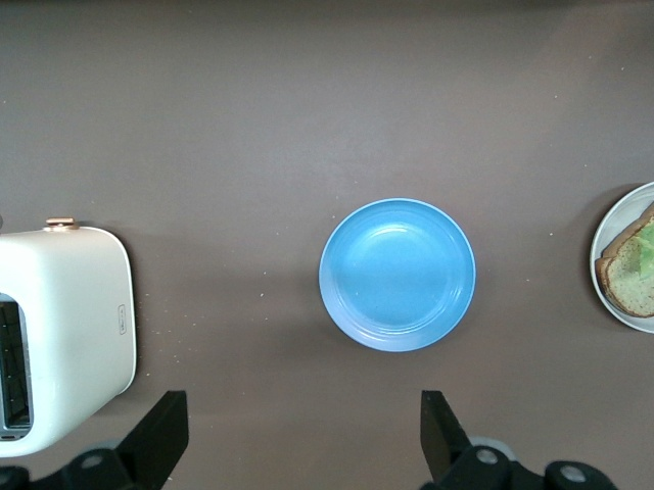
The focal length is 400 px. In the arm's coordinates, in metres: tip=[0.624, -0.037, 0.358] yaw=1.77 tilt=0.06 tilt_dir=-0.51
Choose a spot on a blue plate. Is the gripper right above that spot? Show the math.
Blue plate: pixel (399, 273)
Going straight down, the gripper lands at: (332, 262)
Error right in the picture ≈ 0.086 m
Error up in the picture ≈ -0.016 m
Picture right, in the arm's axes = (cos(yaw), sin(yaw)) = (cos(1.77), sin(1.77)) = (-0.198, 0.980)
Picture up, in the arm's axes = (-sin(yaw), cos(yaw)) = (-0.980, -0.198)
Move = error right × picture right + error up × picture up = 0.086 × (-0.198, 0.980) + (-0.016) × (-0.980, -0.198) = (-0.001, 0.087) m
New position = tip + move = (0.624, -0.037) + (-0.001, 0.087) = (0.623, 0.050) m
Distance to move = √((-0.001)² + 0.087²) = 0.087 m
Lined up (within 0.02 m)? 0.087 ≥ 0.02, so no
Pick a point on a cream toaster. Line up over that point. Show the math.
Cream toaster: pixel (66, 298)
Going straight down, the gripper lands at: (332, 262)
Error right in the picture ≈ -0.268 m
Error up in the picture ≈ -0.013 m
Picture right, in the arm's axes = (cos(yaw), sin(yaw)) = (cos(1.77), sin(1.77)) = (-0.198, 0.980)
Picture up, in the arm's axes = (-sin(yaw), cos(yaw)) = (-0.980, -0.198)
Move = error right × picture right + error up × picture up = -0.268 × (-0.198, 0.980) + (-0.013) × (-0.980, -0.198) = (0.066, -0.260) m
New position = tip + move = (0.624, -0.037) + (0.066, -0.260) = (0.690, -0.297) m
Distance to move = √(0.066² + (-0.260)²) = 0.268 m
Lined up before moving (within 0.02 m)? 0.268 ≥ 0.02, so no
